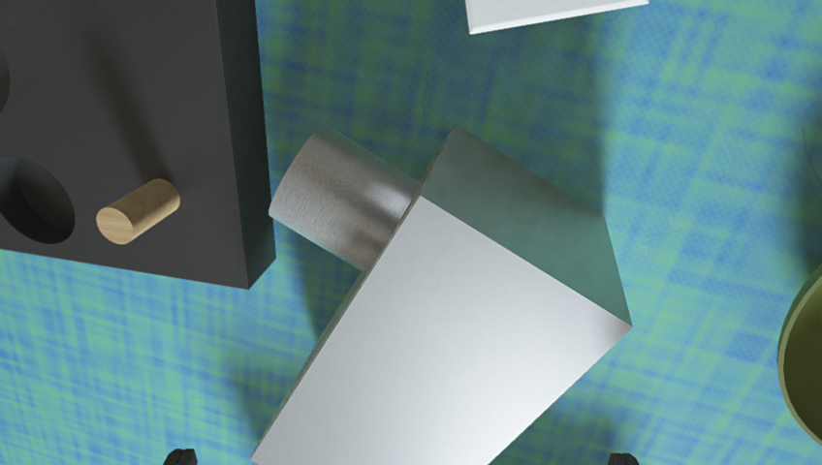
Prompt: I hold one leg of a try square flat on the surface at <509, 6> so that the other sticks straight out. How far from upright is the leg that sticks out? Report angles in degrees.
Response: 0 deg

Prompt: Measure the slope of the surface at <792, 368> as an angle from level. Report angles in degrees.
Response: 53 deg

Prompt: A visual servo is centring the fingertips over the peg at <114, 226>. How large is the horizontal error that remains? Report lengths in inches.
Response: 3.9 in

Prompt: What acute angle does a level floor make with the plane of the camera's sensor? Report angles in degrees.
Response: 29 deg

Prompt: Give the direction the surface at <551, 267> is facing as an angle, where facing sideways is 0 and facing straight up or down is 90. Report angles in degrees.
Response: 0 deg

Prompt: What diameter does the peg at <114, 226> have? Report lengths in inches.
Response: 0.5 in

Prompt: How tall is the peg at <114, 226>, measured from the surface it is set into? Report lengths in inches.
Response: 0.9 in

